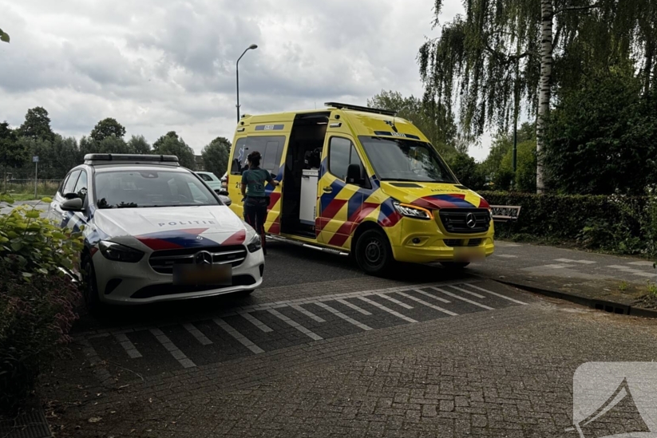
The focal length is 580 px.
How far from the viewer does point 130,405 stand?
163 inches

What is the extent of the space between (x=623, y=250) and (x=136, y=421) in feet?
34.4

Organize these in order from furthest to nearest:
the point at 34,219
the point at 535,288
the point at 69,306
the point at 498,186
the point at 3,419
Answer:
the point at 498,186, the point at 535,288, the point at 34,219, the point at 69,306, the point at 3,419

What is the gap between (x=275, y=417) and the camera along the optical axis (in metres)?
3.89

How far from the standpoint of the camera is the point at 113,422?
3896 mm

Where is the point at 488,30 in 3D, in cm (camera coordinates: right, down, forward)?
(487, -571, 1742)

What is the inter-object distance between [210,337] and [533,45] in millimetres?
15365

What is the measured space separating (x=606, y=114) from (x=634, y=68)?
5368 millimetres

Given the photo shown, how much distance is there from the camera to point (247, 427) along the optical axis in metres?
3.75

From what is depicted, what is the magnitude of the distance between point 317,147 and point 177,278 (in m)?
5.37

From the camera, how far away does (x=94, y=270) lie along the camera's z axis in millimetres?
5994

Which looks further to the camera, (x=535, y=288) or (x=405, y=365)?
(x=535, y=288)

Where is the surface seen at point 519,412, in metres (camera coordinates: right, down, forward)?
(1.30, 1.32, 3.90)

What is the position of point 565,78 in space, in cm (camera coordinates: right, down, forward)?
(724, -429, 1748)

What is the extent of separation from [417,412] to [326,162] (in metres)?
6.44

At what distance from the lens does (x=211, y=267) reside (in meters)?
6.00

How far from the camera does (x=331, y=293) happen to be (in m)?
7.67

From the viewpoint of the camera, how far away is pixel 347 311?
675 cm

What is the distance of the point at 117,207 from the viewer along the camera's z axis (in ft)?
22.0

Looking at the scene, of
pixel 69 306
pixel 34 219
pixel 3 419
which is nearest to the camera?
pixel 3 419

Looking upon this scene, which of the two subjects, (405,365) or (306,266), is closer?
(405,365)

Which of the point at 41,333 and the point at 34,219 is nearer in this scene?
the point at 41,333

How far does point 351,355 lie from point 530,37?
591 inches
